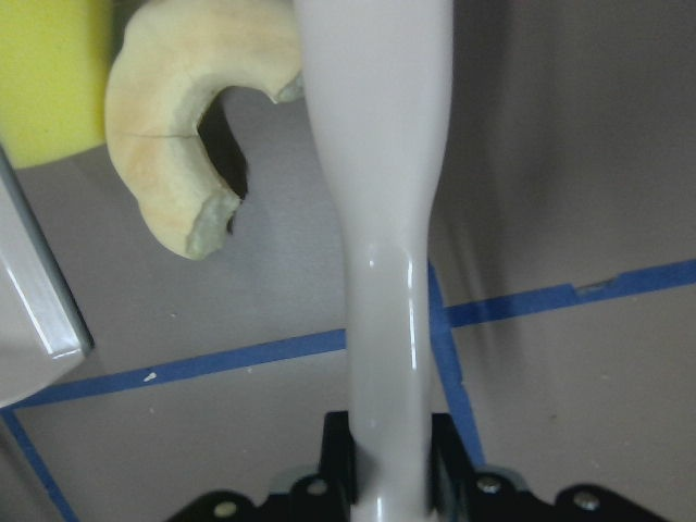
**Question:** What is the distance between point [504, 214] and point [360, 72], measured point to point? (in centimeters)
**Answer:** roughly 9.6 cm

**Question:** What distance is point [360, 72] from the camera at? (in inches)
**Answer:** roughly 4.4 in

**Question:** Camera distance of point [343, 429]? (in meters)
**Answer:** roughly 0.144 m

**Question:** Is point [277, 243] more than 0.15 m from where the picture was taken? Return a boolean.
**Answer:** true

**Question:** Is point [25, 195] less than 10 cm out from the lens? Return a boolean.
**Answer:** false

